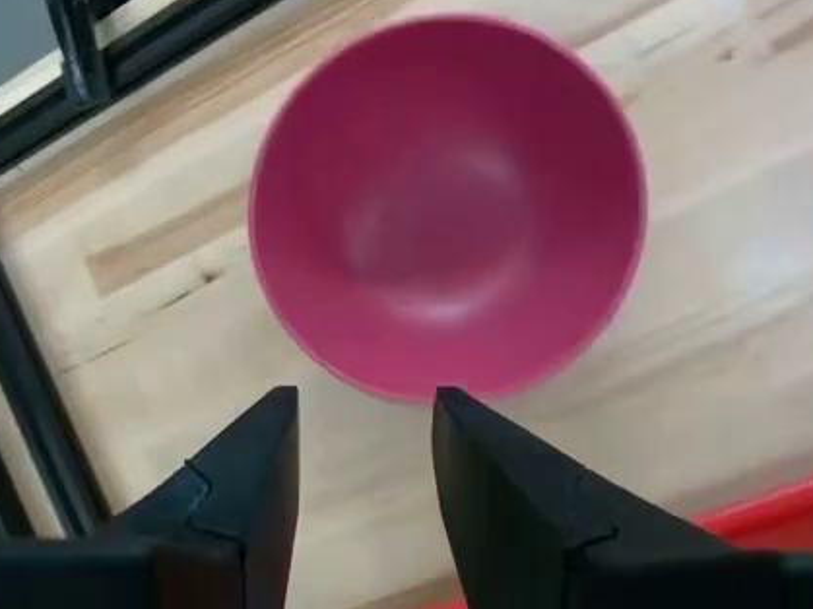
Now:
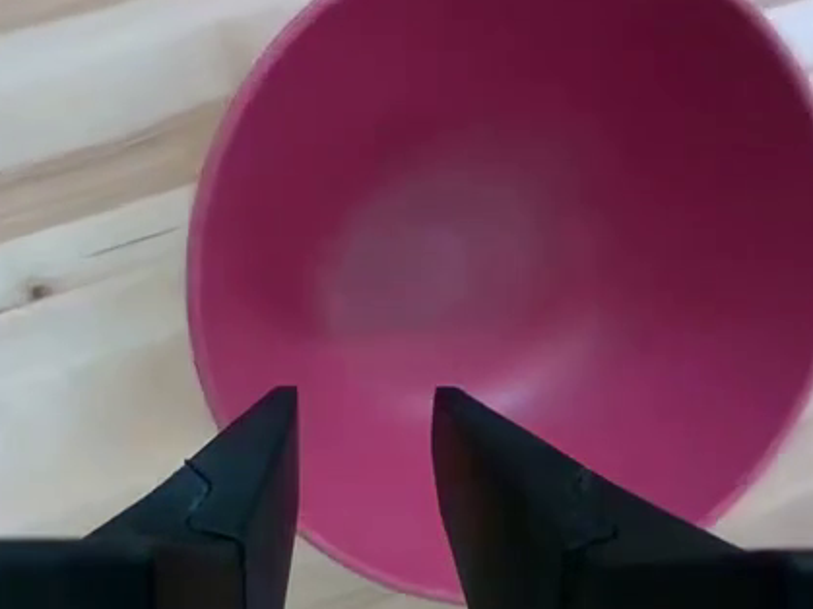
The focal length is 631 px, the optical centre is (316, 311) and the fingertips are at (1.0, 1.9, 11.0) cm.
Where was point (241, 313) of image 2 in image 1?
[303, 277]
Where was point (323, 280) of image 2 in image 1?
[353, 244]
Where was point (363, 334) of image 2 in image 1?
[384, 274]
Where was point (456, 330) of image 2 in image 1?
[444, 263]
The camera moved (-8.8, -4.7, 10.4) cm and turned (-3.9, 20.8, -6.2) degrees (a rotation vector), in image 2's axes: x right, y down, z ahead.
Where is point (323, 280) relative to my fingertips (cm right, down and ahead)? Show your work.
In image 1: (353, 244)
Lens distortion: small
With the camera's turn undone = (353, 244) rotated by (3.9, -20.8, 6.2) degrees = (127, 188)
Disparity in x = 127 - 323 = -196 px
Pixels from centre = 127 - 316 = -189 px
Depth = (focal length * move right - pixels from centre * move ahead) / disparity = (631 * (-8.8) - (-189) * 10.4) / (-196) = (-5552.8 - (-1965.6)) / (-196) = -3587.2 / (-196) = 18.3 cm
Right of the camera = (x - centre x) * depth / focal length = (323 - 316) * 18.3 / 631 = 0.2 cm
Down from the camera = (y - centre y) * depth / focal length = (280 - 311) * 18.3 / 631 = -0.9 cm
Offset = (right, down, depth) - fingertips = (0.2, -0.9, 18.3) - (1.0, 1.9, 11.0) = (-0.8, -2.8, 7.3) cm
Between the fingers? no
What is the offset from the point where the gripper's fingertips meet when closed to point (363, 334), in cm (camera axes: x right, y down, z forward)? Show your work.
In image 1: (384, 274)
Lens distortion: small
With the camera's turn undone = (384, 274) rotated by (3.9, -20.8, 6.2) degrees = (157, 224)
Disparity in x = 157 - 363 = -206 px
Pixels from centre = 157 - 316 = -159 px
Depth = (focal length * move right - pixels from centre * move ahead) / disparity = (631 * (-8.8) - (-159) * 10.4) / (-206) = (-5552.8 - (-1653.6)) / (-206) = -3899.2 / (-206) = 18.9 cm
Right of the camera = (x - centre x) * depth / focal length = (363 - 316) * 18.9 / 631 = 1.4 cm
Down from the camera = (y - centre y) * depth / focal length = (334 - 311) * 18.9 / 631 = 0.7 cm
Offset = (right, down, depth) - fingertips = (1.4, 0.7, 18.9) - (1.0, 1.9, 11.0) = (0.4, -1.2, 7.9) cm
Between the fingers? no
